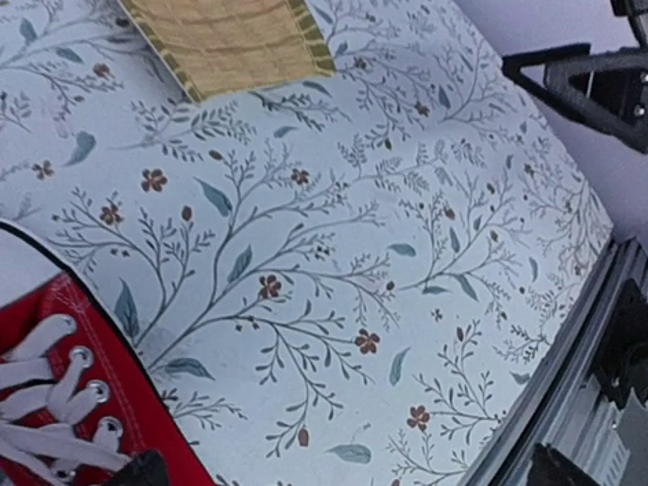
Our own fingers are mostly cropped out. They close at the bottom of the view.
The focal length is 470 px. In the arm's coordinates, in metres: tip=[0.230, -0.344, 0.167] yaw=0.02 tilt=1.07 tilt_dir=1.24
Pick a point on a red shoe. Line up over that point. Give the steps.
Red shoe: at (54, 393)
Going straight down, the gripper lands at: (206, 475)
Gap right in the image ≈ -0.069 m
Gap up in the image ≈ 0.022 m
Image right, in the arm's axes = (cos(yaw), sin(yaw)) = (cos(0.02), sin(0.02)) = (1.000, 0.020)
Image up, in the arm's axes = (-sin(yaw), cos(yaw)) = (-0.020, 1.000)
Move = gap right × image right + gap up × image up = -0.069 × (1.000, 0.020) + 0.022 × (-0.020, 1.000) = (-0.069, 0.021) m
Goal = tip + move = (0.230, -0.344) + (-0.069, 0.021) = (0.161, -0.323) m
Distance to move = √((-0.069)² + 0.021²) = 0.072 m
Lined up already (within 0.02 m)? 0.072 ≥ 0.02, so no
